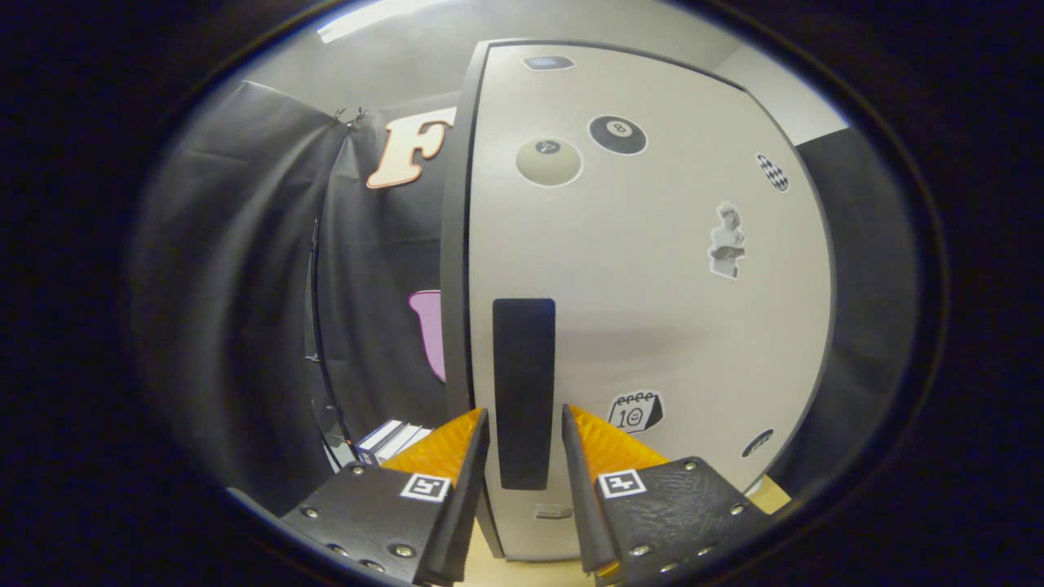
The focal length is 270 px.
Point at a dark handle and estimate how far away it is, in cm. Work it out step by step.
Pixel: (524, 390)
Edges: (494, 394), (553, 394)
Size in pixels = 553 - 494 = 59 px
Physical size ≈ 3.4 cm
Distance = focal length * physical size / size in pixels = 270 * 3.4 / 59 = 15.6 cm
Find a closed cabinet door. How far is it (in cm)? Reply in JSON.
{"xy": [652, 326], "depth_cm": 15.0}
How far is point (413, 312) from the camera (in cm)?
60.6
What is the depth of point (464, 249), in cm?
14.8
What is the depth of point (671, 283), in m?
0.148
